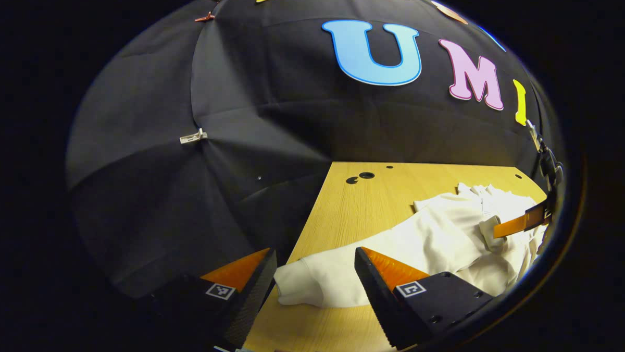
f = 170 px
How far off is the outstretched sleeve at x=313, y=283 from the spot at x=380, y=280? Measure in mm. Answer in JSON. -> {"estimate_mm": 143}
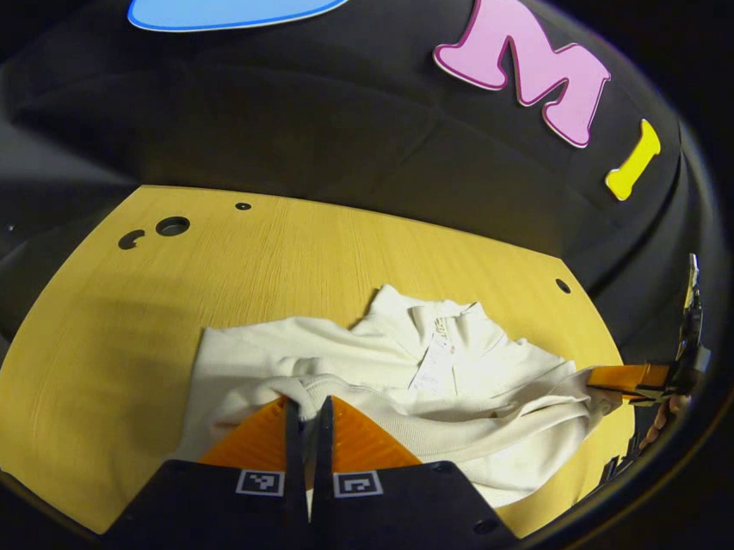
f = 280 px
How far off is the spot at x=342, y=345 from the table at x=107, y=351? Measure in mm. Answer in JSON. -> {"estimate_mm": 258}
